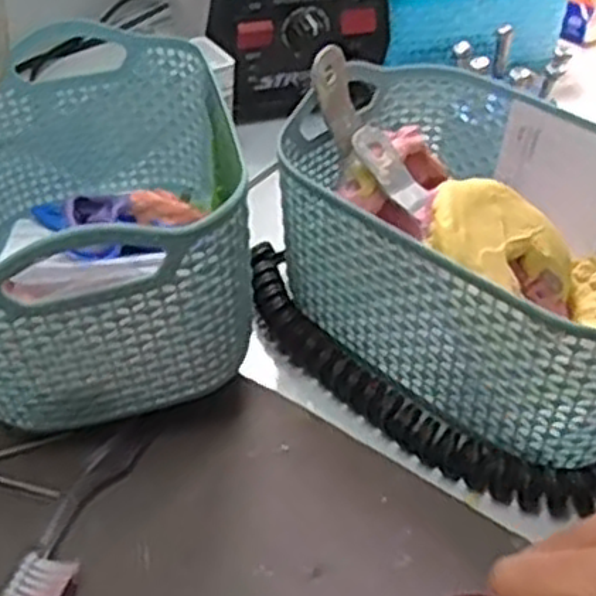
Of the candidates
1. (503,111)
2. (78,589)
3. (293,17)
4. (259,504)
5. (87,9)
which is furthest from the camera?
(87,9)

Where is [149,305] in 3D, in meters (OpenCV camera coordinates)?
(-0.049, 0.002, 0.301)

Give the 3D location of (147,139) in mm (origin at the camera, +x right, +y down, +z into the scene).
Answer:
(-72, -76, 435)

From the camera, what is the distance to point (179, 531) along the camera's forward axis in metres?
0.32

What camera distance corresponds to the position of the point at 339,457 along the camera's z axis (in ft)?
1.13

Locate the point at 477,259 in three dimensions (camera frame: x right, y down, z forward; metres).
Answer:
(0.065, -0.014, 0.337)

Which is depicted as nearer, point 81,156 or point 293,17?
point 81,156

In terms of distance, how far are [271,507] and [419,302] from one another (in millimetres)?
89

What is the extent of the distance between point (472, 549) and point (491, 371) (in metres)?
0.06

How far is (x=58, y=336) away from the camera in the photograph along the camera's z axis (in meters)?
0.30

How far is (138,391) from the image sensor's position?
0.33m

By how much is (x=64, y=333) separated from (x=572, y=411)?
170mm

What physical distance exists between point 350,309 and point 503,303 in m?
0.08

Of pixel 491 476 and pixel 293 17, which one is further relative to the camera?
pixel 293 17

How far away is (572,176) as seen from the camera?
1.295 feet

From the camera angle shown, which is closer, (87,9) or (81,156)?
(81,156)

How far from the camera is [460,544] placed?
321mm

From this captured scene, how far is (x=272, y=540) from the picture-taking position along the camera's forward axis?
1.047ft

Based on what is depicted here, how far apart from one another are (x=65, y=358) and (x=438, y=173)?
0.19m

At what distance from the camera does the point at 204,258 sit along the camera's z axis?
0.982 feet

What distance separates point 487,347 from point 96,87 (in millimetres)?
219

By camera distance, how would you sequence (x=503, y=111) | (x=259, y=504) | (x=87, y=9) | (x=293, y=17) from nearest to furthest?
(x=259, y=504) < (x=503, y=111) < (x=293, y=17) < (x=87, y=9)

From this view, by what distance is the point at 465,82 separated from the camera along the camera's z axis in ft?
1.33
